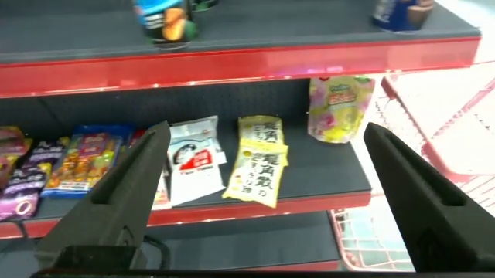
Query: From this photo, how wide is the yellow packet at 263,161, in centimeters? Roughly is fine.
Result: 12 cm.
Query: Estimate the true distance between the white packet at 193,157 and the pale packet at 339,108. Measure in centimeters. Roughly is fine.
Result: 42 cm.
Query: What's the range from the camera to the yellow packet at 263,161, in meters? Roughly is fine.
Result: 0.69 m.
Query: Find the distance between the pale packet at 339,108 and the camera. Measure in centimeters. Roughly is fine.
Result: 71 cm.
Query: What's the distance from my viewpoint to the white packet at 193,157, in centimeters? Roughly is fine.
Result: 68 cm.
